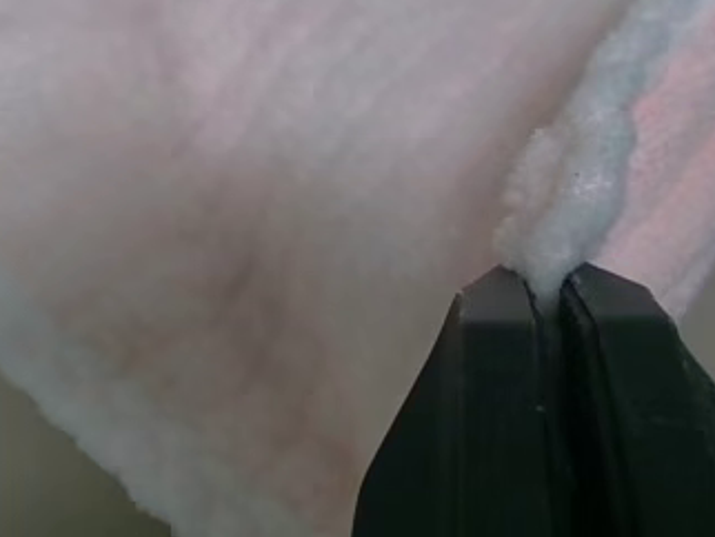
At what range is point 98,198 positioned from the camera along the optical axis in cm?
14.4

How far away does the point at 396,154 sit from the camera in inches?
5.81

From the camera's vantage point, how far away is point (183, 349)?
133 mm

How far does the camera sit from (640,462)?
2.46 inches

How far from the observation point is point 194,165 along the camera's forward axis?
5.95 inches

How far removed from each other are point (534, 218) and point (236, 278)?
63mm

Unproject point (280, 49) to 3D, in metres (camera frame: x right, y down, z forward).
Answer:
(-0.014, -0.041, 0.163)

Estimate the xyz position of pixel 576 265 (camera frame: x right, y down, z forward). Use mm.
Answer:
(22, 0, 86)

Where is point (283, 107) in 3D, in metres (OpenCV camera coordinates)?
(-0.013, -0.029, 0.156)

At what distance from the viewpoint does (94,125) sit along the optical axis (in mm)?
151

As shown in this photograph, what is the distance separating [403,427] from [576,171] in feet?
0.122

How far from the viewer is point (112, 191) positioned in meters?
0.145

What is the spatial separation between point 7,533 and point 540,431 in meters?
0.093

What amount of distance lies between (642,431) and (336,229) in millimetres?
83

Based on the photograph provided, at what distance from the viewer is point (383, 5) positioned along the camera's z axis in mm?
165

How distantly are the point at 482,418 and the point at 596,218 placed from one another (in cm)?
3.2

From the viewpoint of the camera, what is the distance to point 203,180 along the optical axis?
0.149 m
